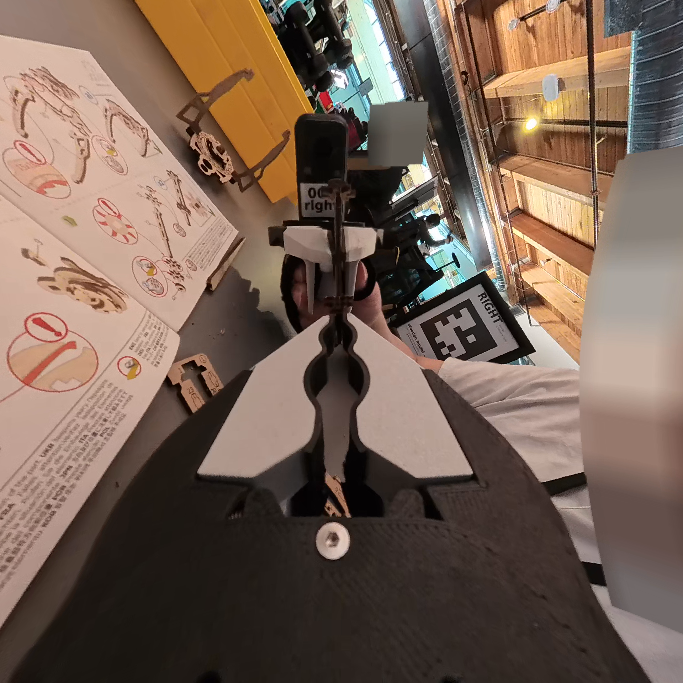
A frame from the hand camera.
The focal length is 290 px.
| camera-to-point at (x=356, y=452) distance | 7.2 centimetres |
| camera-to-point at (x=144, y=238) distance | 16.7 centimetres |
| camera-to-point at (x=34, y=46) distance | 15.6 centimetres |
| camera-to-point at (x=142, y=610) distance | 4.3 centimetres |
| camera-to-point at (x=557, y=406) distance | 35.3 centimetres |
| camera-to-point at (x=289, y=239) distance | 17.9 centimetres |
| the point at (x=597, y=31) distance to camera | 273.0 centimetres |
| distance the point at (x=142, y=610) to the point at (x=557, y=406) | 43.1 centimetres |
